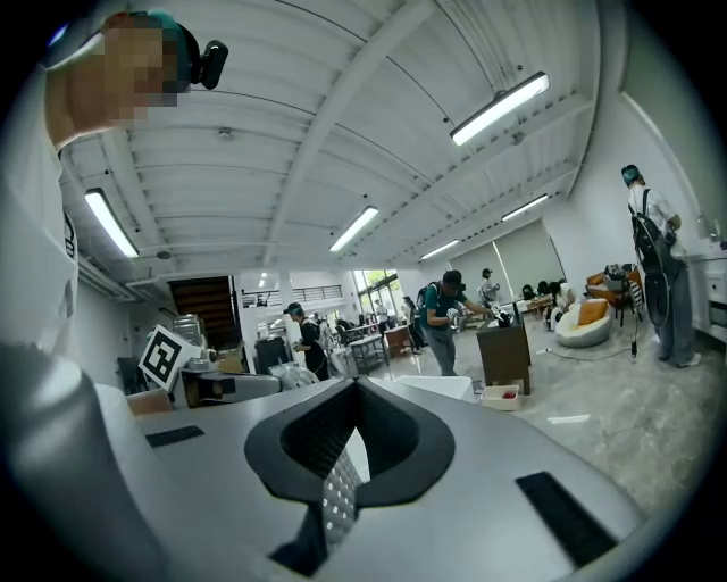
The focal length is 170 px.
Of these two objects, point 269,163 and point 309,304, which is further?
point 309,304

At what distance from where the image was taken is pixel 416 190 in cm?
232.3

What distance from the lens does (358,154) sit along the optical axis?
1.564m

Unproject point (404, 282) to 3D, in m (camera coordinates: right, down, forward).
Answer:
(1.153, -0.195, 4.385)

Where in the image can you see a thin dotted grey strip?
[335, 500]

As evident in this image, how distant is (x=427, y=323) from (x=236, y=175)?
2.659 m

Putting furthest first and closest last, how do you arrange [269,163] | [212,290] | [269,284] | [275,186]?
1. [269,284]
2. [212,290]
3. [275,186]
4. [269,163]

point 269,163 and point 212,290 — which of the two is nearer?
point 269,163

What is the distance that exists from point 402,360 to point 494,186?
13.427ft

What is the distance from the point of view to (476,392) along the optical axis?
5.271 feet

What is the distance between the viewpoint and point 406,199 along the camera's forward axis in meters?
2.512

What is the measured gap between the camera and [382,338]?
3.894 m

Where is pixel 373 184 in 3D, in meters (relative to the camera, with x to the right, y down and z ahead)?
(0.165, -1.404, 2.071)

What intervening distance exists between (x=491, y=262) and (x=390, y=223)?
320.0cm

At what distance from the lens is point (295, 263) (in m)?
3.462

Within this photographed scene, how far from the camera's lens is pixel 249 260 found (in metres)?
2.840

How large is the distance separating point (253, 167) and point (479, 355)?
13.971ft

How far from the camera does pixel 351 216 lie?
2.650 metres
